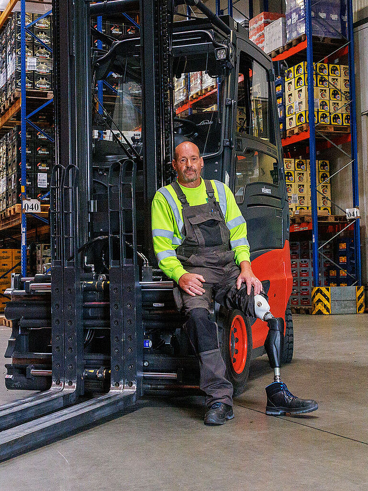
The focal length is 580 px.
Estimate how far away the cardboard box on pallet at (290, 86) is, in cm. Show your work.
Edges: (291, 79), (291, 92)
True size ≈ 26.1 cm
Apparent size = 92 - 79 = 13 px
Distance from the camera = focal length * true size / apparent size = 580 * 26.1 / 13 = 1164.5 cm
